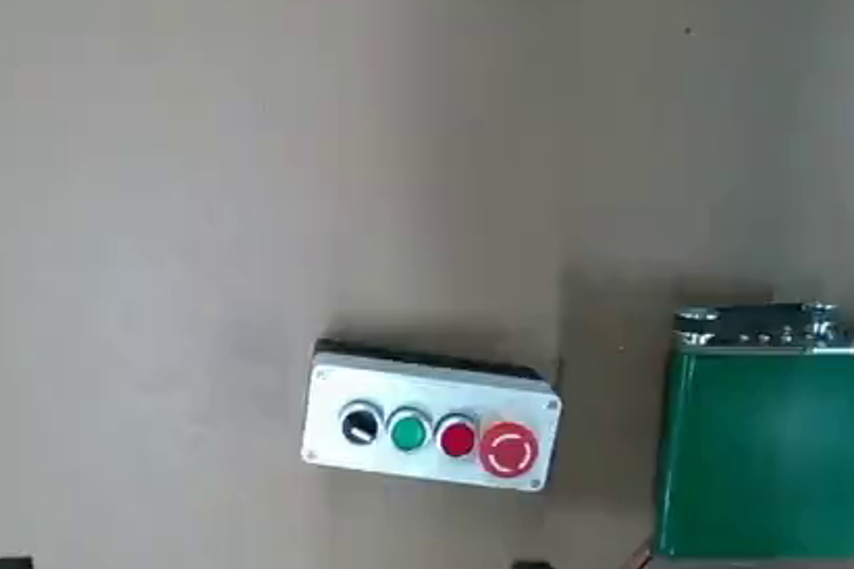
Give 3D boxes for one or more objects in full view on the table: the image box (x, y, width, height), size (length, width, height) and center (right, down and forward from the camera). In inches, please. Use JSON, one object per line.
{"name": "push button control box", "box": [301, 341, 260, 151], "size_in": [6.7, 3.0, 3.2], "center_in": [0.0, 3.5, 22.6]}

